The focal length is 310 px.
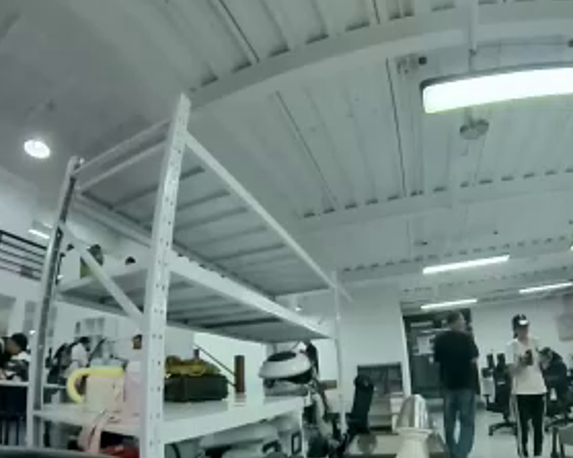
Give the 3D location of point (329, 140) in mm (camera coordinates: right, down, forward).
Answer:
(344, -719, 2508)

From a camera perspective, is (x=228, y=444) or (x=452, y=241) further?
(x=452, y=241)

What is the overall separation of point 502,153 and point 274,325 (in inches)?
100.28

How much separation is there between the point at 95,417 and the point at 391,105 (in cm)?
241.1

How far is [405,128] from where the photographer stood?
2.36 metres

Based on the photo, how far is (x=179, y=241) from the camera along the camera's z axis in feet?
5.36

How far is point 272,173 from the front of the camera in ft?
9.37

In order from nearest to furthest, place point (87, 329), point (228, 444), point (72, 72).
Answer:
point (228, 444) → point (72, 72) → point (87, 329)

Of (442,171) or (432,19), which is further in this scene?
(442,171)

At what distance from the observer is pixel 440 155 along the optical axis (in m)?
2.62

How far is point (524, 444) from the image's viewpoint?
2309 millimetres

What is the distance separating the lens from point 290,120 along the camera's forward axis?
7.527 ft

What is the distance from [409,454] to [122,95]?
2.41 metres

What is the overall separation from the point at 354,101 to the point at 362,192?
45.90 inches

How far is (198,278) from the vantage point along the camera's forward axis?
870 mm

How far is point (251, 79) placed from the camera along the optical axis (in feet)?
5.87

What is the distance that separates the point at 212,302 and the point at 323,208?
7.832 feet

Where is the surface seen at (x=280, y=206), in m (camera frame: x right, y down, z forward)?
(-0.066, -0.245, 3.348)

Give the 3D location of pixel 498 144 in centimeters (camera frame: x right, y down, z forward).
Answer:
(183.2, -80.4, 243.4)

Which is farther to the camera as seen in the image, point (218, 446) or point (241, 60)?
point (241, 60)

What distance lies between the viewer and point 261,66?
1804mm

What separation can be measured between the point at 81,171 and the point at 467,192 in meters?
3.24

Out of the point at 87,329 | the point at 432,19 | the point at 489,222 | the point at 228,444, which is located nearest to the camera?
the point at 228,444
